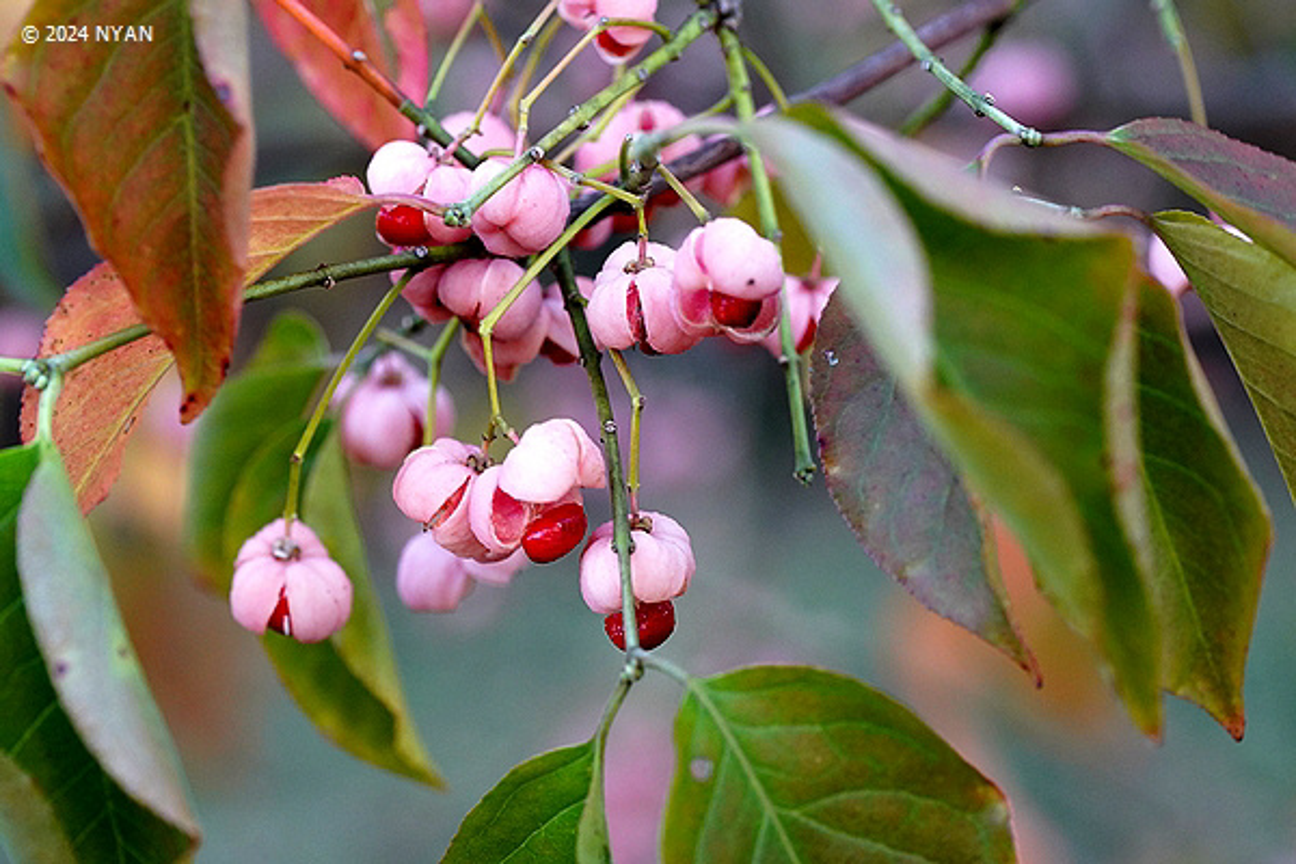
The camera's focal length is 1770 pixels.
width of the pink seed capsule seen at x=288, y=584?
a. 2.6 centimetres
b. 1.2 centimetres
b
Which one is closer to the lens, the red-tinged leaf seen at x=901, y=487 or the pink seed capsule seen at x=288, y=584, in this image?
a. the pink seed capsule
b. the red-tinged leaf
b
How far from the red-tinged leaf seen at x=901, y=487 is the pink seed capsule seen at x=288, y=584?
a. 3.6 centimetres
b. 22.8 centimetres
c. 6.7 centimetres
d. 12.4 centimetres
c
